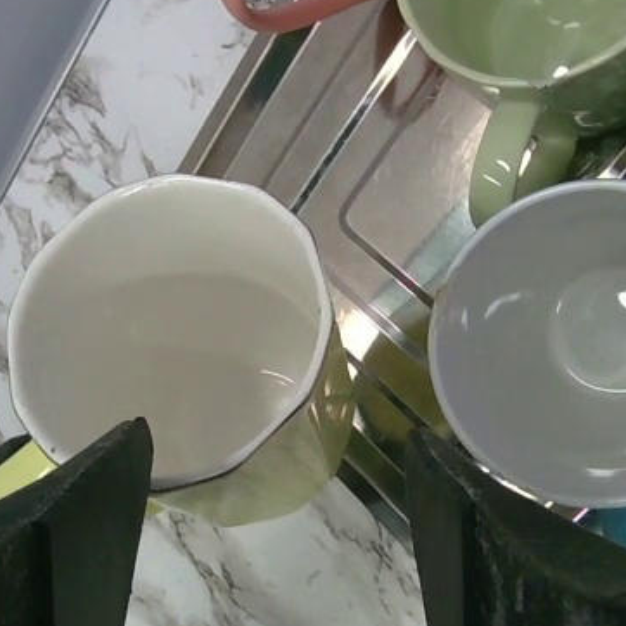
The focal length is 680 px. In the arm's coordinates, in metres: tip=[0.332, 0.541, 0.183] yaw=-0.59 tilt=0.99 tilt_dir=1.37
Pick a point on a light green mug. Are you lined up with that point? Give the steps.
Light green mug: pixel (543, 19)
Spot straight below the gripper: (274, 441)
Gap right in the image ≈ 0.031 m
Gap up in the image ≈ 0.153 m
Image right, in the arm's axes = (cos(yaw), sin(yaw)) = (cos(-0.59), sin(-0.59)) = (0.831, -0.556)
Image up, in the arm's axes = (-sin(yaw), cos(yaw)) = (0.556, 0.831)
Move = gap right × image right + gap up × image up = 0.031 × (0.831, -0.556) + 0.153 × (0.556, 0.831) = (0.111, 0.110) m
New position = tip + move = (0.332, 0.541) + (0.111, 0.110) = (0.443, 0.651) m
Length of the move = √(0.111² + 0.110²) = 0.156 m
Lined up (within 0.02 m)? 0.156 ≥ 0.02, so no
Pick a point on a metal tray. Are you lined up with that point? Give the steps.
Metal tray: pixel (336, 118)
Spot straight below the gripper: (274, 441)
Gap right in the image ≈ -0.063 m (measured parallel to the ground, though from here the point appears right of the landing spot)
Gap up in the image ≈ 0.131 m
Image right, in the arm's axes = (cos(yaw), sin(yaw)) = (cos(-0.59), sin(-0.59)) = (0.831, -0.556)
Image up, in the arm's axes = (-sin(yaw), cos(yaw)) = (0.556, 0.831)
Move = gap right × image right + gap up × image up = -0.063 × (0.831, -0.556) + 0.131 × (0.556, 0.831) = (0.020, 0.144) m
New position = tip + move = (0.332, 0.541) + (0.020, 0.144) = (0.352, 0.685) m
Length of the move = √(0.020² + 0.144²) = 0.145 m
Lined up (within 0.02 m)? 0.145 ≥ 0.02, so no
